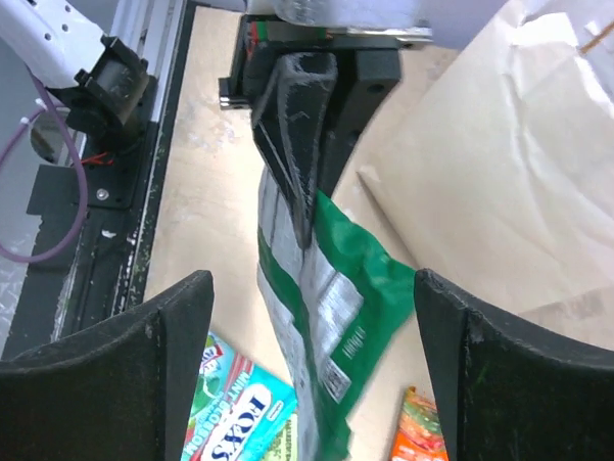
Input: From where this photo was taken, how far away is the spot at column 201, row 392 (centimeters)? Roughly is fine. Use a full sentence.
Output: The z-distance from the camera to the spot at column 201, row 392 is 42 centimeters.
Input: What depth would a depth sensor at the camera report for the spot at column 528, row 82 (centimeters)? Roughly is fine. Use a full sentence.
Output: Relative to the camera, the spot at column 528, row 82 sits at a depth of 32 centimeters.
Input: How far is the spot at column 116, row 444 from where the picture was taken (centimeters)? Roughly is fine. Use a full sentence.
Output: The depth of the spot at column 116, row 444 is 8 centimeters.
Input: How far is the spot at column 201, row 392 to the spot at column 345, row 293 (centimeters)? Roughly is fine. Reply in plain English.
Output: Straight-line distance, the spot at column 201, row 392 to the spot at column 345, row 293: 29 centimeters.
